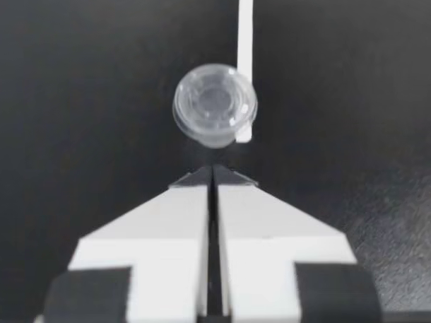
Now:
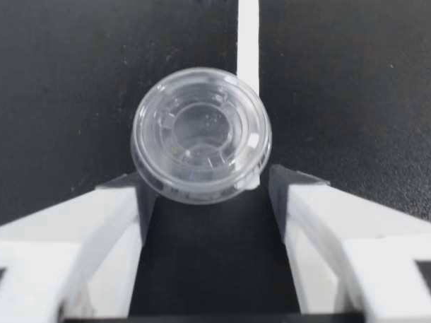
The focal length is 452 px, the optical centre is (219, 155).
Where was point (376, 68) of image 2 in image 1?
[329, 64]
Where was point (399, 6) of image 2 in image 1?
[347, 23]
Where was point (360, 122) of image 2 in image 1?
[317, 98]
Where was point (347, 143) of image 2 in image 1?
[309, 112]
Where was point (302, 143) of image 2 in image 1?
[279, 111]
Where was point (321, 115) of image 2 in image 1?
[292, 94]
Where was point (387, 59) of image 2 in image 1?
[337, 58]
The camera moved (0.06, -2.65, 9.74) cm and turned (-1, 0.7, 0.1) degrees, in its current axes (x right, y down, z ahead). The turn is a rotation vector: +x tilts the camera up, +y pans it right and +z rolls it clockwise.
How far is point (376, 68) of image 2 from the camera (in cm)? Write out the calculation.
Match in image 1: (329, 64)
Lens distortion: small
With the camera's turn undone = (329, 64) rotated by (1, -0.7, -0.1) degrees = (323, 56)
Shift in x = 323 - 376 = -53 px
Pixels from centre = 323 - 219 = 104 px
Depth = (focal length * move right - pixels from centre * move ahead) / shift = (452 * 0.06 - 104 * 9.74) / (-53) = (27.12 - 1012.96) / (-53) = -985.84 / (-53) = 18.6 cm
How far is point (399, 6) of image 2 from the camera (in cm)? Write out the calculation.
Match in image 1: (347, 23)
Lens distortion: small
With the camera's turn undone = (347, 23) rotated by (1, -0.7, -0.1) degrees = (341, 15)
Shift in x = 341 - 399 = -58 px
Pixels from centre = 341 - 219 = 122 px
Depth = (focal length * move right - pixels from centre * move ahead) / shift = (452 * 0.06 - 122 * 9.74) / (-58) = (27.12 - 1188.28) / (-58) = -1161.16 / (-58) = 20.0 cm
